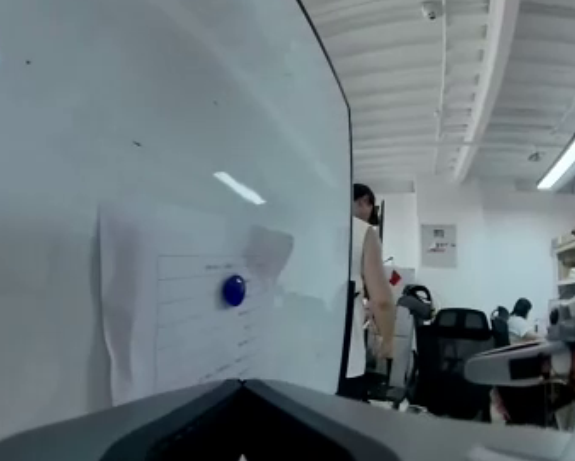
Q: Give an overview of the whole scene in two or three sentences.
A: A whiteboard fills the left side of the view, with a printed sheet held up by a round blue magnet. To the right is a white-walled room where one person stands partly hidden by the board and another is farther back, near dark office chairs. Dark gripper parts show along the bottom edge, and a light is on at the ceiling.
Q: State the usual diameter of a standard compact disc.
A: A standard compact disc is 12 centimetres in diameter.
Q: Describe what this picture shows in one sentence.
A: A gripper is close to a whiteboard with paper pinned to it, with people and office chairs in the room behind.
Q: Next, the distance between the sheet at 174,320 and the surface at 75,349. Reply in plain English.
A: 7.2 centimeters or so.
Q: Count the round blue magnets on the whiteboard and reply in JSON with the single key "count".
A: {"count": 1}
